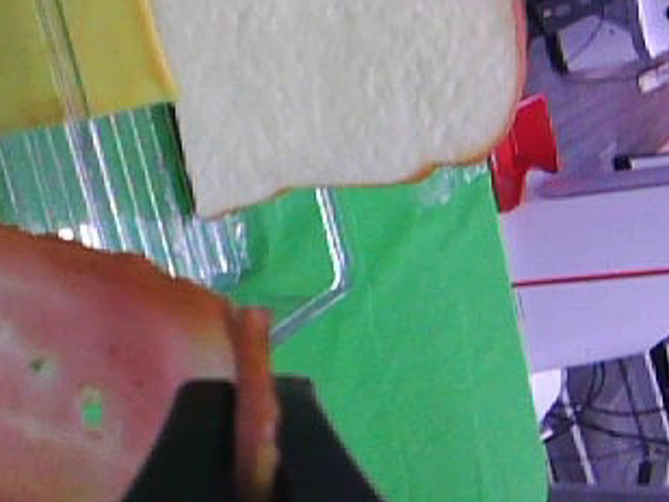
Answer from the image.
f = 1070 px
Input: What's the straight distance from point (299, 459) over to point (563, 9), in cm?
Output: That's roughly 264.8 centimetres.
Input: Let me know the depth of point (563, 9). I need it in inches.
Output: 103.0 inches from the camera.
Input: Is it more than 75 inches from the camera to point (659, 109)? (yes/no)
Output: Yes.
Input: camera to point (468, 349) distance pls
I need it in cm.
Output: Around 64.7 centimetres.
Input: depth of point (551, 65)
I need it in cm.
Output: 309.7 centimetres or so.
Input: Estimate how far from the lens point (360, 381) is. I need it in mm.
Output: Roughly 523 millimetres.
